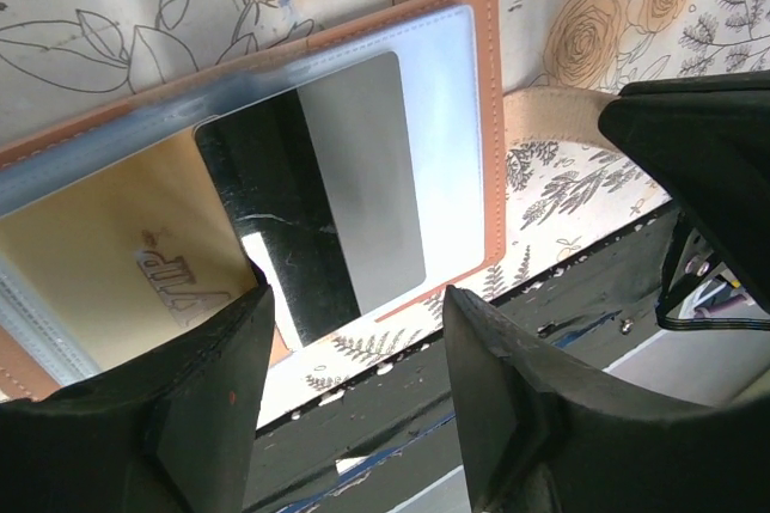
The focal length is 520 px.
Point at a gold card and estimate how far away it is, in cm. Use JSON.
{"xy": [86, 266], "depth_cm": 11.9}
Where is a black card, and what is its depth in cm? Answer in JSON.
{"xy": [279, 218], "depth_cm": 13.8}
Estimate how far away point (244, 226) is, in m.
0.134
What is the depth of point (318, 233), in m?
0.147
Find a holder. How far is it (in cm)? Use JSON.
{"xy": [493, 122], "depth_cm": 16.2}
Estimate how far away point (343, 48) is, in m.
0.127
